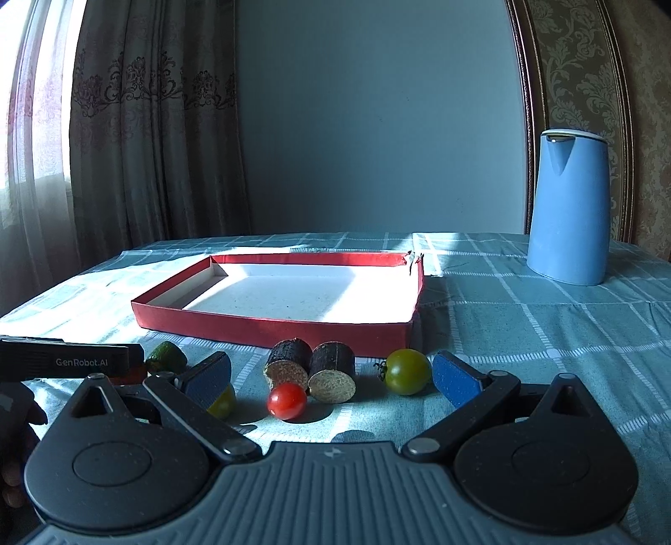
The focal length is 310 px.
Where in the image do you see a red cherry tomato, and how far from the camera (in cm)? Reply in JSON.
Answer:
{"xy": [287, 400], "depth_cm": 19.7}

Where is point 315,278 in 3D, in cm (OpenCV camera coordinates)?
(-2.2, -0.3, 43.8)

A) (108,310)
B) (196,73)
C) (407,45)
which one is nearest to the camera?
(108,310)

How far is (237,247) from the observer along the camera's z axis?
2.019 feet

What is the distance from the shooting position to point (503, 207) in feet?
3.23

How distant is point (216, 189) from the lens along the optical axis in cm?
129.0

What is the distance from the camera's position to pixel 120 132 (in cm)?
82.3

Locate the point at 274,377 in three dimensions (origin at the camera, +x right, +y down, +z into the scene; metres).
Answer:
(-0.042, 0.070, 0.219)

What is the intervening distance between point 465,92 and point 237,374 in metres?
1.14

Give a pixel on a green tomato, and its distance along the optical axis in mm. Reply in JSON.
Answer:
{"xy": [408, 370], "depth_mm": 206}

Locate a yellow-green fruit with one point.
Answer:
(222,402)

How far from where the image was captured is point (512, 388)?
0.08 m

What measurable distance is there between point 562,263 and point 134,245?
1.21 meters

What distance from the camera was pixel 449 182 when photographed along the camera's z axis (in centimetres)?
105.0

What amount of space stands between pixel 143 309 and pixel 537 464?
370 millimetres

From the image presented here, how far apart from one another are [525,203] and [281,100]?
3.522 ft

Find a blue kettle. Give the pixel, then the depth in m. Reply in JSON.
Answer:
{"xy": [568, 206], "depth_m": 0.355}

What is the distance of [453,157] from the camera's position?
1.01m

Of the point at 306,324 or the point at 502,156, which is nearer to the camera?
the point at 306,324

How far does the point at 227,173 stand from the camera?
4.450 ft

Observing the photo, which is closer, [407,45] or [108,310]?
[108,310]
